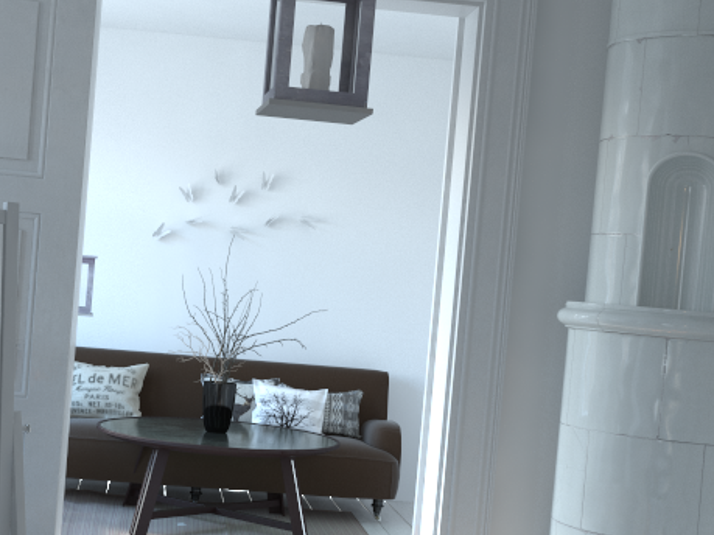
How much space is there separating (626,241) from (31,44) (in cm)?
200

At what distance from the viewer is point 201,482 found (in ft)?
25.0

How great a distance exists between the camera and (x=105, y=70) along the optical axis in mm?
8507

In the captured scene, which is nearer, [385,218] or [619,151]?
[619,151]

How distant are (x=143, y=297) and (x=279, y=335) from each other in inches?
34.6

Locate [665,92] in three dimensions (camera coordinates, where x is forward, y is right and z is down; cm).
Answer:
(434, 94, -53)

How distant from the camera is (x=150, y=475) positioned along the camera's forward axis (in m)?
6.85

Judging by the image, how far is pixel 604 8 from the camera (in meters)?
4.83

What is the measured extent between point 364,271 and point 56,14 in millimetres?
4472

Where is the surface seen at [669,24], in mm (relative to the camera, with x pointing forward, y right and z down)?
(4351, 955, -744)

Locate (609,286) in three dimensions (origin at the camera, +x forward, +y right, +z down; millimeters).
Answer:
(4437, 795, 64)

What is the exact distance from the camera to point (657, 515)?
4.23 m

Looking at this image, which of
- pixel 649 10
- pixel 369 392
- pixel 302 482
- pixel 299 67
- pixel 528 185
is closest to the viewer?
pixel 299 67

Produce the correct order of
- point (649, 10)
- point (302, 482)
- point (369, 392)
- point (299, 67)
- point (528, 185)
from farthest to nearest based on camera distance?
point (369, 392) → point (302, 482) → point (528, 185) → point (649, 10) → point (299, 67)

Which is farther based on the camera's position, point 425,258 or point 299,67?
point 425,258

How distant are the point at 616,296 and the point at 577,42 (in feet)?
3.13

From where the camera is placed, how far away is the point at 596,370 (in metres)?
4.37

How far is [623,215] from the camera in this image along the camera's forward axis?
441 centimetres

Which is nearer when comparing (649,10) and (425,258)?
(649,10)

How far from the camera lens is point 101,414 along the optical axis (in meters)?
8.00

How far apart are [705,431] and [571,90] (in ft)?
4.23

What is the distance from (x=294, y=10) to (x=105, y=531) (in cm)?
440

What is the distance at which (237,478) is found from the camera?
763 centimetres
